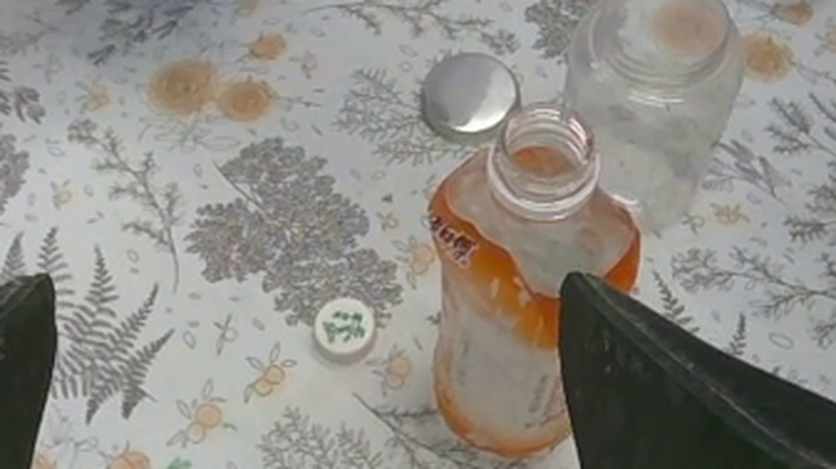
Prompt: Suppose the white cap at (343, 323) gets towed away from the orange-liquid bottle at (524, 217). Which side of the white cap at (343, 323) is at the back, right or left?
Response: right

Prompt: If the arm is centered on the white cap at (343, 323) and needs to be centered on the orange-liquid bottle at (524, 217), does it move right or left in the camera view?
Response: right

Prompt: If the rule is 'grab the white cap at (343, 323) unless it is closer to the camera than the orange-liquid bottle at (524, 217)', should the white cap at (343, 323) be grabbed?
Response: yes

